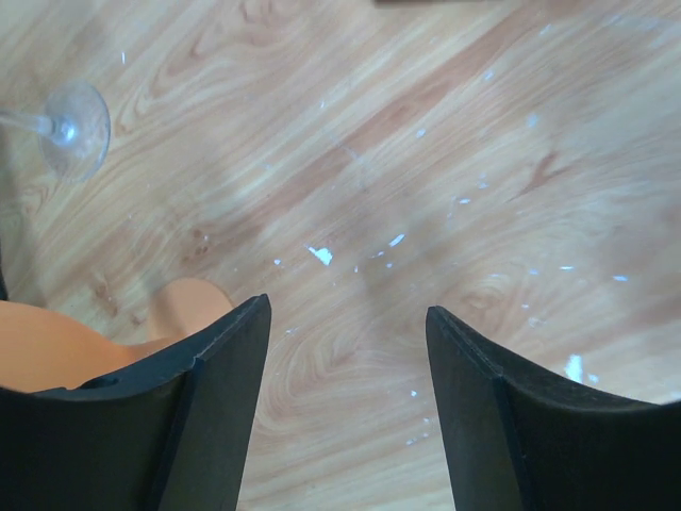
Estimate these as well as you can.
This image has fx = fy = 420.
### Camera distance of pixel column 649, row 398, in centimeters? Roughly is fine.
18 cm.

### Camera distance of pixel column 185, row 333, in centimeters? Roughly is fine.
26 cm.

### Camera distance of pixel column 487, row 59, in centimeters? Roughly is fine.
19 cm.

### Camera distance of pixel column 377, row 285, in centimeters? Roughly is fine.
22 cm.

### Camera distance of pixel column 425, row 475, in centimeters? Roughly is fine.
21 cm.

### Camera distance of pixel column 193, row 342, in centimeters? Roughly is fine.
10 cm.

